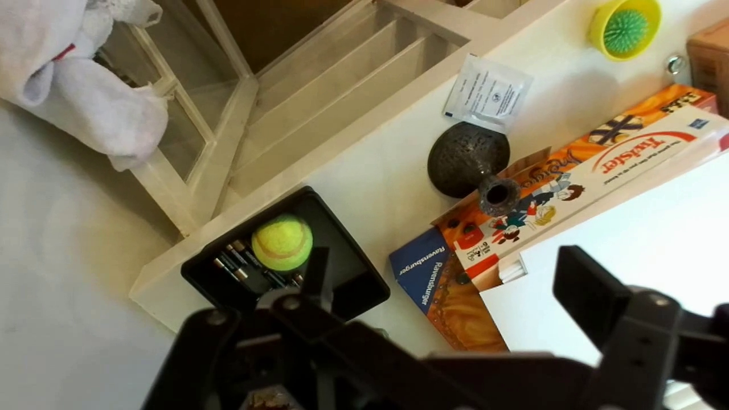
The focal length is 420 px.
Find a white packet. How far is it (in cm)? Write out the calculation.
Location: (488, 94)
Edge pixels: (476, 125), (500, 64)
Span in pixels = √((500 − 476)² + (125 − 64)²) = 66 px
Actual span ≈ 6.3 cm
Depth = focal length × actual span ÷ span in pixels = 420 × 6.3 ÷ 66 = 40.1 cm
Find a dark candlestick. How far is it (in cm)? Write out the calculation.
Location: (470, 160)
Edge pixels: (464, 196), (495, 132)
Span in pixels = √((495 − 464)² + (196 − 132)²) = 71 px
Actual span ≈ 7.9 cm
Depth = focal length × actual span ÷ span in pixels = 420 × 7.9 ÷ 71 = 46.7 cm
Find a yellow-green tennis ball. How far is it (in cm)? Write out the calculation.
Location: (283, 242)
Edge pixels: (258, 258), (310, 230)
Span in pixels = √((310 − 258)² + (258 − 230)²) = 59 px
Actual span ≈ 6.3 cm
Depth = focal length × actual span ÷ span in pixels = 420 × 6.3 ÷ 59 = 44.8 cm
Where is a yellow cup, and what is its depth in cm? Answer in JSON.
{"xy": [603, 28], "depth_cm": 38.7}
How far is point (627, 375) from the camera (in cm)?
8.0
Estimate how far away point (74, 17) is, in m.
0.446
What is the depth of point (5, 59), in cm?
41.5
